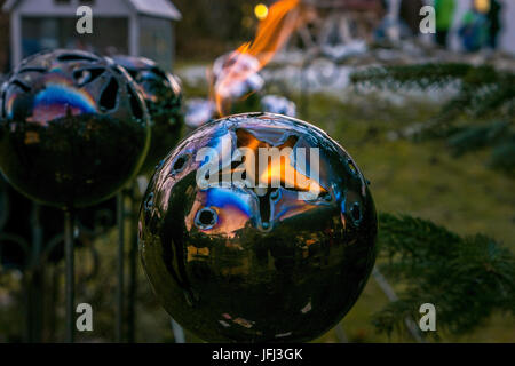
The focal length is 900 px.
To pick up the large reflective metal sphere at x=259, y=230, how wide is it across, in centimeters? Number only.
18.0

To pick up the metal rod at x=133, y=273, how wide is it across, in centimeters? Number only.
1.0

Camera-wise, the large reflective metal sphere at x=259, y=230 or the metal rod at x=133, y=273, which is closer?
large reflective metal sphere

